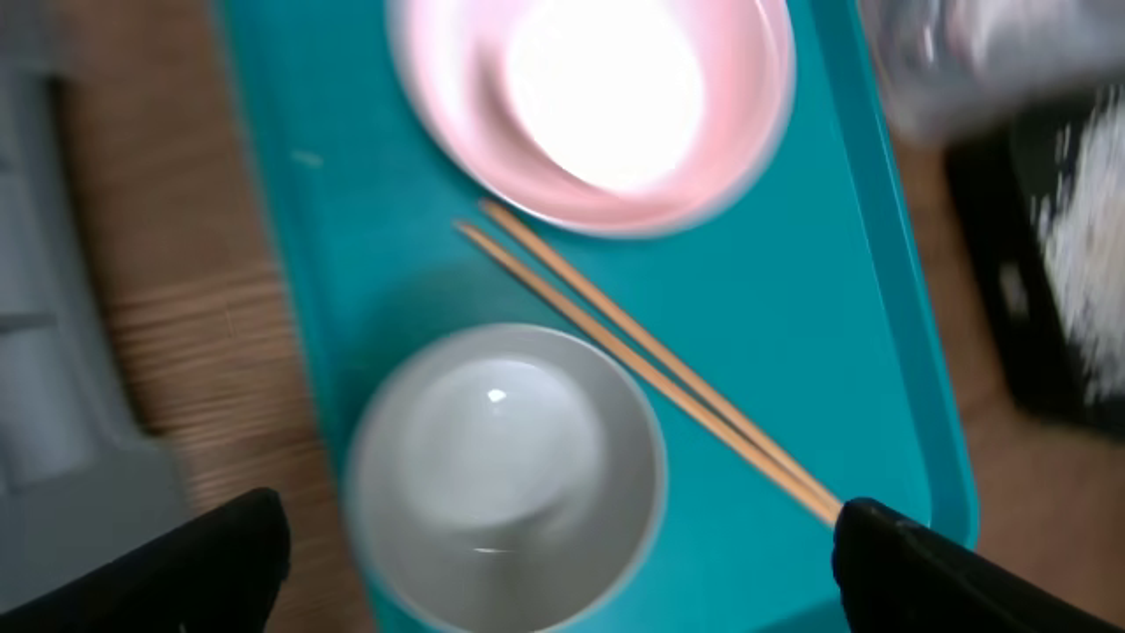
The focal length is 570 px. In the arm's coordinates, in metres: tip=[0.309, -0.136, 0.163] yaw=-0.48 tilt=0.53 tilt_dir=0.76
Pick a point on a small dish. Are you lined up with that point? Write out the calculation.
Small dish: at (505, 475)
Going straight down, the gripper lands at: (490, 407)
Offset right in the image ≈ 0.008 m
Offset up in the image ≈ -0.031 m
Image right, in the arm's axes = (cos(yaw), sin(yaw)) = (cos(-0.48), sin(-0.48)) = (0.887, -0.462)
Image up, in the arm's axes = (-sin(yaw), cos(yaw)) = (0.462, 0.887)
Move = offset right × image right + offset up × image up = 0.008 × (0.887, -0.462) + (-0.031) × (0.462, 0.887) = (-0.007, -0.031) m
Target = tip + move = (0.309, -0.136) + (-0.007, -0.031) = (0.302, -0.167) m
Length of the move = √((-0.007)² + (-0.031)²) = 0.032 m
Lined up (within 0.02 m)? 0.032 ≥ 0.02, so no
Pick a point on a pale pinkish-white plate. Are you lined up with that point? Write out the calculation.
Pale pinkish-white plate: at (603, 104)
Going straight down, the gripper lands at: (490, 407)
Offset right in the image ≈ 0.052 m
Offset up in the image ≈ 0.147 m
Image right, in the arm's axes = (cos(yaw), sin(yaw)) = (cos(-0.48), sin(-0.48)) = (0.887, -0.462)
Image up, in the arm's axes = (-sin(yaw), cos(yaw)) = (0.462, 0.887)
Move = offset right × image right + offset up × image up = 0.052 × (0.887, -0.462) + 0.147 × (0.462, 0.887) = (0.114, 0.106) m
Target = tip + move = (0.309, -0.136) + (0.114, 0.106) = (0.423, -0.030) m
Length of the move = √(0.114² + 0.106²) = 0.156 m
Lined up (within 0.02 m)? 0.156 ≥ 0.02, so no
